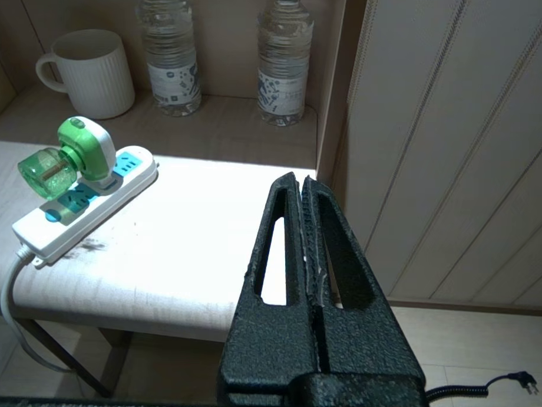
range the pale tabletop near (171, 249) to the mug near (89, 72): 0.297 m.
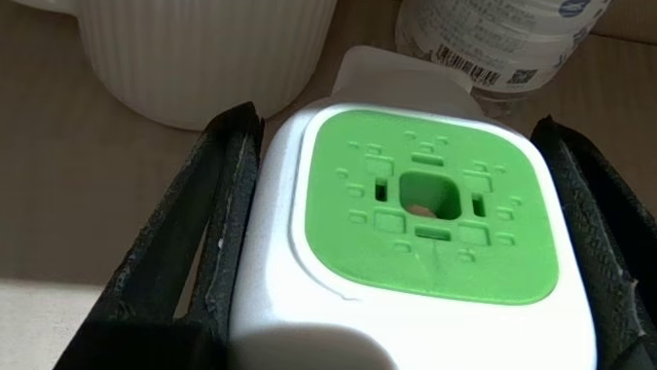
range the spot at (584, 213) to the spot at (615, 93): 0.236 m.
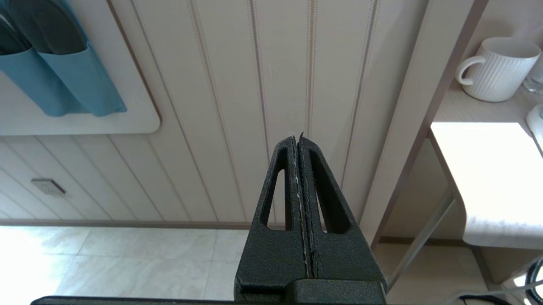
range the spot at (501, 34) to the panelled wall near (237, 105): 0.558 m.
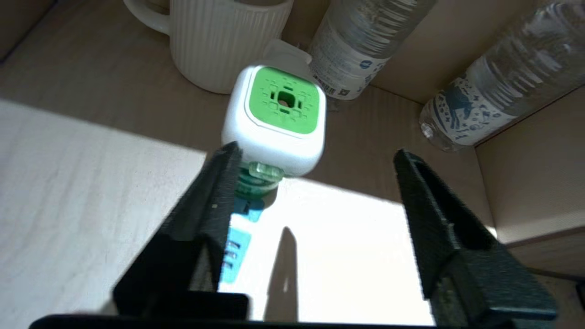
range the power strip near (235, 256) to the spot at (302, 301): 0.060 m.
